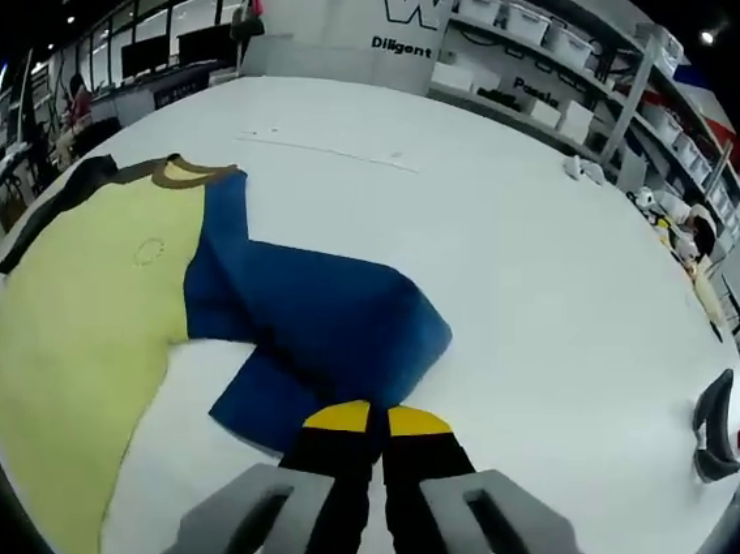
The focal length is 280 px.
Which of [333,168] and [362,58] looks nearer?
[333,168]

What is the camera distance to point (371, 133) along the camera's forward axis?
1.373 feet

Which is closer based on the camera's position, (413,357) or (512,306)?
(413,357)

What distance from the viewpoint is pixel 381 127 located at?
1.476 feet

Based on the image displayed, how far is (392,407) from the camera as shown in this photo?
101 mm

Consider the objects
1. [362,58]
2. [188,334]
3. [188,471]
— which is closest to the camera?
[188,471]

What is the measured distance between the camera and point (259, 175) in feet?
0.937

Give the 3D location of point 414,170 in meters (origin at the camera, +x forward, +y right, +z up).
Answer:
(0.345, 0.059, 0.143)

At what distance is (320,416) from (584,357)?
0.234 meters

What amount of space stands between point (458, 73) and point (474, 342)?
1950mm

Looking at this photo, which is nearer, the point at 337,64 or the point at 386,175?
the point at 386,175

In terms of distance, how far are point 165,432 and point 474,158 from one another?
1.747ft

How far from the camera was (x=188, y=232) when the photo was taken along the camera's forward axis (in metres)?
0.204

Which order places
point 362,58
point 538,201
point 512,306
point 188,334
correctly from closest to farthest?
1. point 188,334
2. point 512,306
3. point 538,201
4. point 362,58

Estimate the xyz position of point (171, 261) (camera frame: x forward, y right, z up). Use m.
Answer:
(0.179, -0.159, 0.013)

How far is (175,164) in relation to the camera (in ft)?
0.915

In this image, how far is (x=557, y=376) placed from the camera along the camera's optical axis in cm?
17.2

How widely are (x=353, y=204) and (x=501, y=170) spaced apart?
0.314m

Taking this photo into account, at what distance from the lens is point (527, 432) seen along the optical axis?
0.142 metres

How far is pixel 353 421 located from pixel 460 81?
6.679 ft

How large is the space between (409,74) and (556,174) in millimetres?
2082

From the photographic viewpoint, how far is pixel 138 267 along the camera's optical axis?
169 millimetres

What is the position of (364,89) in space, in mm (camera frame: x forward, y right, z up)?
(703, -18, 577)
